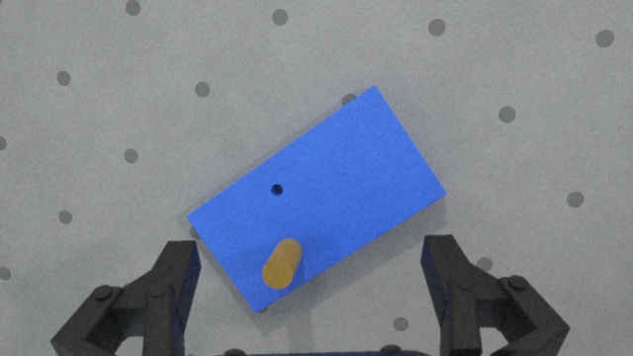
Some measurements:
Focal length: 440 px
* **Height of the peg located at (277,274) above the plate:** 2.7 cm
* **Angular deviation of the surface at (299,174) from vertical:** 90 degrees
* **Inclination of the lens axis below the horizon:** 79 degrees
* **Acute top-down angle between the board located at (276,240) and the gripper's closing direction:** 34 degrees
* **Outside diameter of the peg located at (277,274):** 1.2 cm
